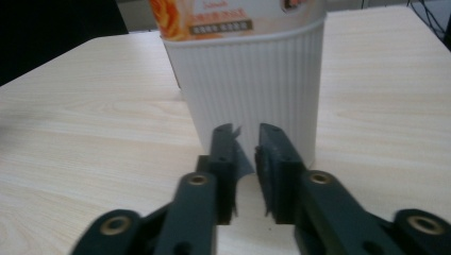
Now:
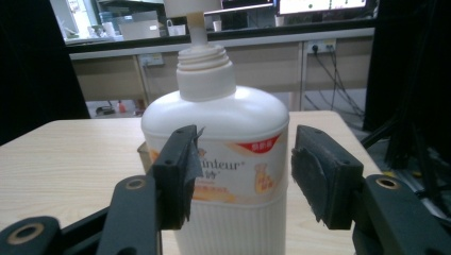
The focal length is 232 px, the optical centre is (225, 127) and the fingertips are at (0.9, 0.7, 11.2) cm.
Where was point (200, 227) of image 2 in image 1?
[212, 78]
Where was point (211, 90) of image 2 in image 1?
out of view
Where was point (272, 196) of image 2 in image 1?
[306, 19]
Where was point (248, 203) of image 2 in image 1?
[272, 31]
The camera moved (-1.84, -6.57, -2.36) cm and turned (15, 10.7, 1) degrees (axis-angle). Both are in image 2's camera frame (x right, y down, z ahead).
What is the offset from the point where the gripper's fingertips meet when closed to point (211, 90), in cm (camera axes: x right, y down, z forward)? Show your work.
In image 1: out of view, so can't triangulate
Depth by eye ≈ 13.5 cm
Right of the camera = (x - centre x) × depth / focal length = (211 - 225) × 13.5 / 232 = -0.8 cm
Down from the camera = (y - centre y) × depth / focal length = (90 - 127) × 13.5 / 232 = -2.2 cm
Offset = (right, down, depth) - fingertips = (-0.8, -2.2, 13.5) - (0.9, 0.7, 11.2) = (-1.7, -2.9, 2.3) cm
Between the fingers? no
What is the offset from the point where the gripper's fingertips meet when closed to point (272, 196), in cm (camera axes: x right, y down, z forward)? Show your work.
In image 1: (306, 19)
Lens distortion: small
Without the rotation = (306, 19) rotated by (-15, -10.7, -1) degrees = (254, 88)
Disparity in y = 88 - 196 = -108 px
Pixels from centre = 88 - 127 = -39 px
Depth = (focal length × move down - pixels from centre × move ahead) / disparity = (232 × (-6.57) - (-39) × (-2.36)) / (-108) = (-1524.24 - 92.04) / (-108) = -1616.28 / (-108) = 15.0 cm
Right of the camera = (x - centre x) × depth / focal length = (272 - 225) × 15.0 / 232 = 3.0 cm
Down from the camera = (y - centre y) × depth / focal length = (196 - 127) × 15.0 / 232 = 4.5 cm
Offset = (right, down, depth) - fingertips = (3.0, 4.5, 15.0) - (0.9, 0.7, 11.2) = (2.1, 3.8, 3.8) cm
Between the fingers? no
